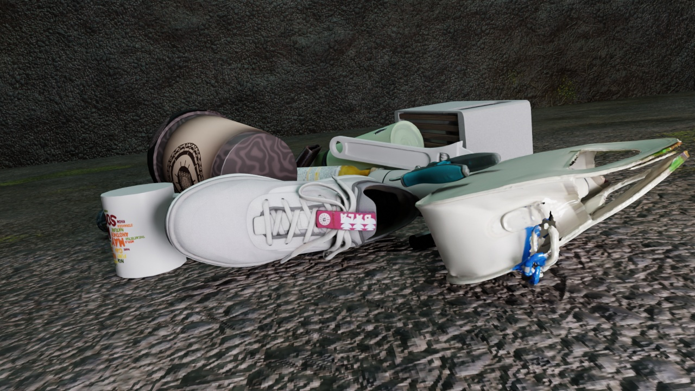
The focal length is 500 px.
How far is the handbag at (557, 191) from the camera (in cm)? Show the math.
Edge pixels: (442, 257), (687, 151)
Physical size ≈ 22.7 cm
Size in pixels = √((687 - 442)² + (257 - 151)²) = 267 px
Depth = focal length · physical size / size in pixels = 500 · 22.7 / 267 = 42.5 cm
